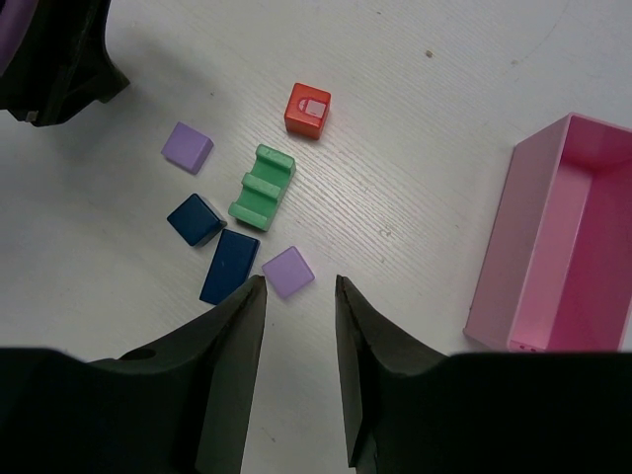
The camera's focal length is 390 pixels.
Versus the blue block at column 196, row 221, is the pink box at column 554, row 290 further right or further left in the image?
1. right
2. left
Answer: 1. right
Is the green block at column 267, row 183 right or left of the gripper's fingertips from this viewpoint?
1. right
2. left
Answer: 2. left
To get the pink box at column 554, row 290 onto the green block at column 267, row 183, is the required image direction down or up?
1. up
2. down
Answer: 1. up
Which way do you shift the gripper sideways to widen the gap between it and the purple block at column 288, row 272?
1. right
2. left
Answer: 1. right
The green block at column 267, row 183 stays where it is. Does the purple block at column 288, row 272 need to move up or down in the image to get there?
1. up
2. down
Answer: 1. up
